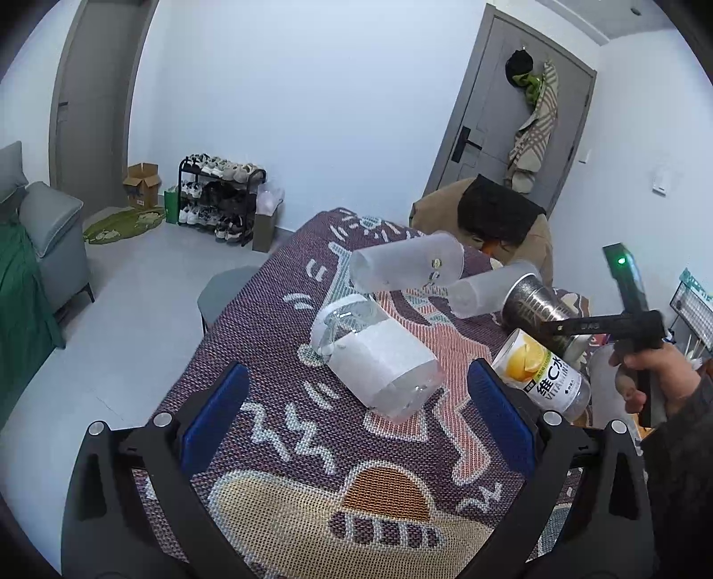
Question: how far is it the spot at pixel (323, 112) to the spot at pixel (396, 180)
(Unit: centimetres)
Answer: 64.2 cm

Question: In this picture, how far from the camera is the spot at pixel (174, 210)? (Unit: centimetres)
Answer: 170.7 cm

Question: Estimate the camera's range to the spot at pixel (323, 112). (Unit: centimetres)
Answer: 144.6 cm

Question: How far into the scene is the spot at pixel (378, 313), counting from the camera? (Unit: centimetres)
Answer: 22.7 cm

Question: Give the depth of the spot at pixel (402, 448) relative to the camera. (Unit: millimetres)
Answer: 192 mm

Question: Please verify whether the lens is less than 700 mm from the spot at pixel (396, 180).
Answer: no

